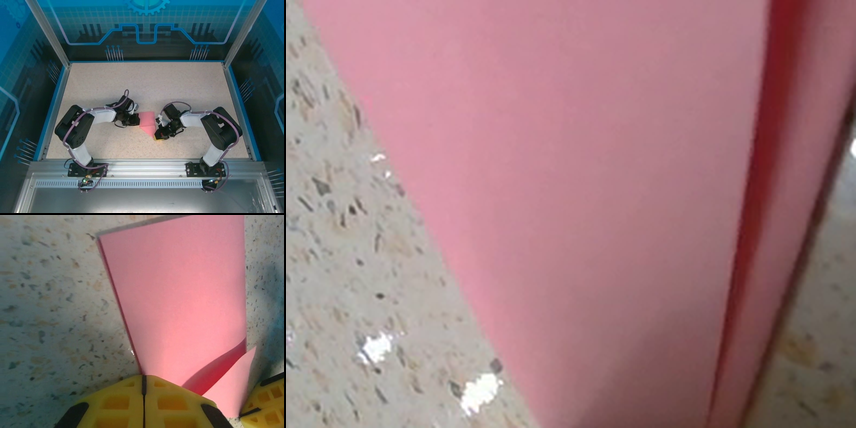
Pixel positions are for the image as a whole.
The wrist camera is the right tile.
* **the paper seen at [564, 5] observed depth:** 65 mm
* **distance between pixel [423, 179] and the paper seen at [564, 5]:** 32 mm
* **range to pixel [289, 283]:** 133 mm
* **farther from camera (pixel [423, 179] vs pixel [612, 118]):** pixel [423, 179]
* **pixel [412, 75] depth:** 84 mm
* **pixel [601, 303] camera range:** 76 mm
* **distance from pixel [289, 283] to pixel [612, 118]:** 85 mm
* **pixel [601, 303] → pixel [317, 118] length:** 48 mm
